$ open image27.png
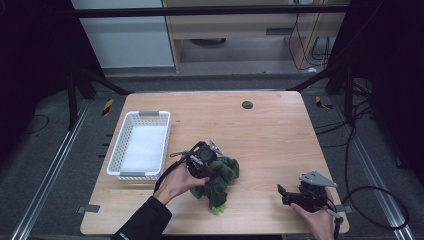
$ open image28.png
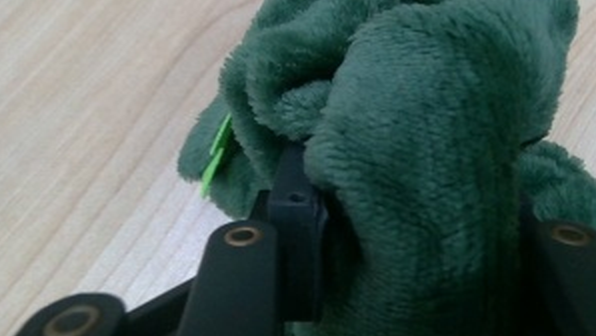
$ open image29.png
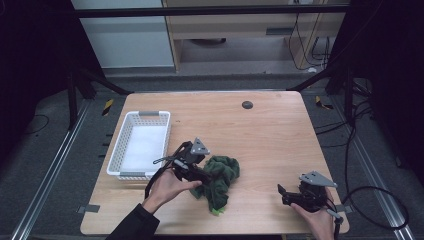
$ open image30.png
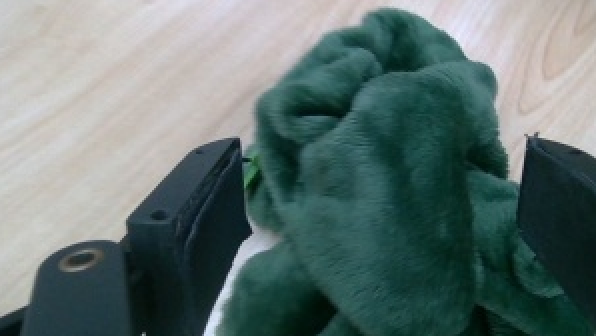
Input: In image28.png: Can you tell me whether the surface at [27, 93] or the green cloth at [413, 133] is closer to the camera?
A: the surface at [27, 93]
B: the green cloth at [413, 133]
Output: B: the green cloth at [413, 133]
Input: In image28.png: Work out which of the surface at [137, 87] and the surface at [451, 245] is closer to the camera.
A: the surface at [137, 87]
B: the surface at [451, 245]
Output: B: the surface at [451, 245]
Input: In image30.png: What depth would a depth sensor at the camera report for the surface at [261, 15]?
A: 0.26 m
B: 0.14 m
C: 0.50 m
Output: A: 0.26 m
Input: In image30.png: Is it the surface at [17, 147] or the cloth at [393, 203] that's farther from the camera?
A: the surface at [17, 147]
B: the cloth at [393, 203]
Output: A: the surface at [17, 147]
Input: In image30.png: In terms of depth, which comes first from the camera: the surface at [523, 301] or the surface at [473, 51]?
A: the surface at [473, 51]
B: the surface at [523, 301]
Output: B: the surface at [523, 301]
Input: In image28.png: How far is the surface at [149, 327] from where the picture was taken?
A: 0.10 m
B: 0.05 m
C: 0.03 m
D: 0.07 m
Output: D: 0.07 m
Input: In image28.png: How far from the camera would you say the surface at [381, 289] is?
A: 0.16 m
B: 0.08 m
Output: B: 0.08 m
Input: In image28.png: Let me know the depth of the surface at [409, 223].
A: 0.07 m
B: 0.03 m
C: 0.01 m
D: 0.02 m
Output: A: 0.07 m
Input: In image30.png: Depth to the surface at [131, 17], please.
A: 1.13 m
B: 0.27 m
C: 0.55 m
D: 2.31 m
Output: B: 0.27 m
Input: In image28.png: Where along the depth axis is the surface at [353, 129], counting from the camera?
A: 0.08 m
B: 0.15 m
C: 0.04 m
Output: A: 0.08 m
